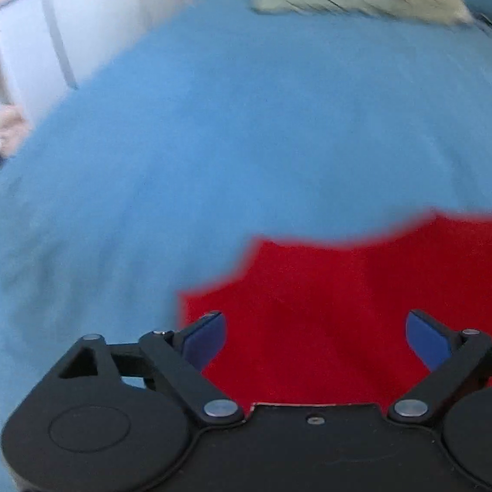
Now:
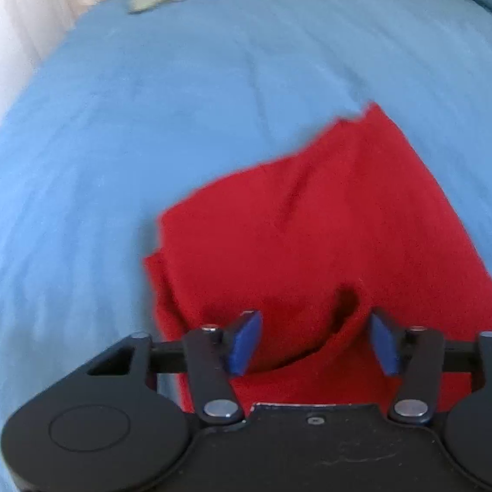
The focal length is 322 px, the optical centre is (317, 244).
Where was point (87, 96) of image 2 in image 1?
[183, 82]
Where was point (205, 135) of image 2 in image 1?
[287, 176]
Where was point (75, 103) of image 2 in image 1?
[169, 86]
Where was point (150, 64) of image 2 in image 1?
[256, 72]
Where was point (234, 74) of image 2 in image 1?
[337, 117]
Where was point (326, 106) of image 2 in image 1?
[421, 188]
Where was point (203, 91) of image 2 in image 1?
[300, 124]
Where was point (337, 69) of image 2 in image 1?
[443, 146]
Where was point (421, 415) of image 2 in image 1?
on the gripper
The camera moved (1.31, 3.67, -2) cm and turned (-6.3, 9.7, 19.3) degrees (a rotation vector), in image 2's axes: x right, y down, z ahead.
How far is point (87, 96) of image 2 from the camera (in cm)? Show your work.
Same point in image 1: (183, 82)
Lens distortion: too large to triangulate
Depth by eye ≈ 38.0 cm
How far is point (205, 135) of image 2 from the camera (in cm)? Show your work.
Same point in image 1: (287, 176)
Lens distortion: too large to triangulate
Depth by eye ≈ 29.9 cm
